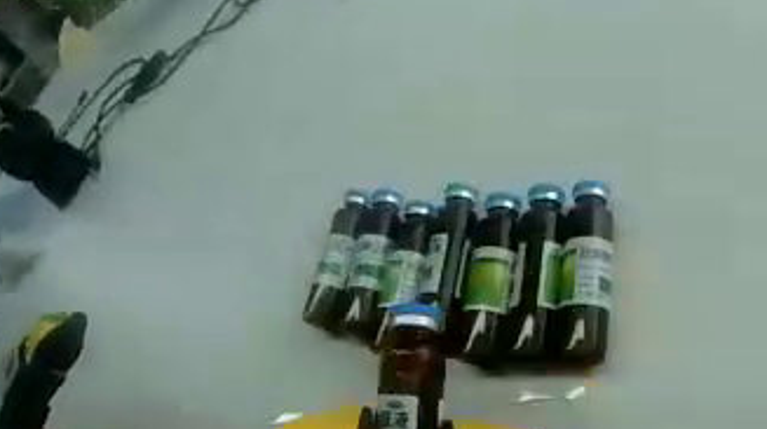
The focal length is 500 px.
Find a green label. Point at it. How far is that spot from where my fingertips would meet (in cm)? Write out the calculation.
Where the fingertips would meet: at (463, 379), depth ≈ 12.8 cm
Green label: at (493, 266), depth ≈ 17.8 cm
Forward = object depth − fingertip depth = 17.8 − 12.8 = 5.0 cm
Right of the fingertips ≈ 1.5 cm
Down from the fingertips ≈ -2.3 cm
Total distance = √(forward² + right² + down²) = √(5.0² + 1.5² + (-2.3)²) = 5.7 cm
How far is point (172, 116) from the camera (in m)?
0.46
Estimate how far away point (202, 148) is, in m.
0.38
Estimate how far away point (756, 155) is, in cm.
16.4
